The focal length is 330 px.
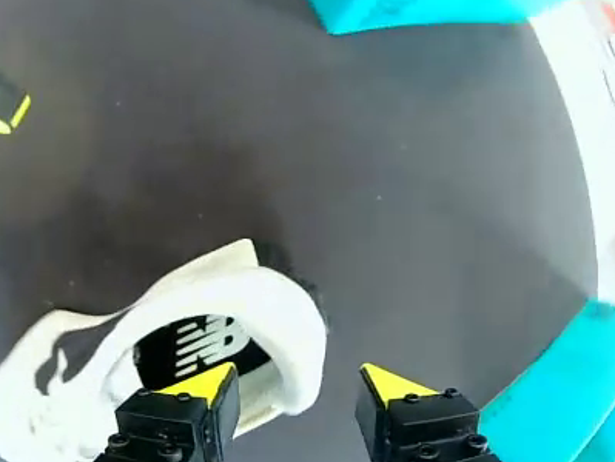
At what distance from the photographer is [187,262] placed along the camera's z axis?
0.212 meters

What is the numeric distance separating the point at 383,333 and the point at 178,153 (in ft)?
0.689

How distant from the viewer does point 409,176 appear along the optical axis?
254 millimetres

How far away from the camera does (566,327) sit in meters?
0.334

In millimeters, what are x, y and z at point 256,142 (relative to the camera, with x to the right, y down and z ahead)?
(-35, -63, 222)

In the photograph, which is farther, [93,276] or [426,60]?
[426,60]

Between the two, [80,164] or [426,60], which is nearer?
[80,164]

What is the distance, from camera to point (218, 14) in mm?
209

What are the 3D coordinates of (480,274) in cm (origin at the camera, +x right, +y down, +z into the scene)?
(16.6, 4.0, 28.0)

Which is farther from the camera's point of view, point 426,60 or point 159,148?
point 426,60

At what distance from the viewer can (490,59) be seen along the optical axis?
0.918 ft

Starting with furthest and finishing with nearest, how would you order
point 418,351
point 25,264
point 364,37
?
point 418,351
point 364,37
point 25,264

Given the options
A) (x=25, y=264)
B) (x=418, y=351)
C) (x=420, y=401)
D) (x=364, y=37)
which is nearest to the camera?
(x=420, y=401)

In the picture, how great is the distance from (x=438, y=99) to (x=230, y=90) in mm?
180

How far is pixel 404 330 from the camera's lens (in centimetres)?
25.9

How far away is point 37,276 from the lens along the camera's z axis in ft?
0.590

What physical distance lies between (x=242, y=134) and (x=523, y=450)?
382 mm

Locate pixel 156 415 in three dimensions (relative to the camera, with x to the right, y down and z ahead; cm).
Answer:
(-4.0, 4.8, 6.9)

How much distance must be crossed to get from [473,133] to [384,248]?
0.487 ft

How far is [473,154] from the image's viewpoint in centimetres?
27.3

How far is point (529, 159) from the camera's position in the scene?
0.973 ft

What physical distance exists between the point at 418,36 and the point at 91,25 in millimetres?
288

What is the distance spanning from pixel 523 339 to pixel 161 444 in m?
0.388
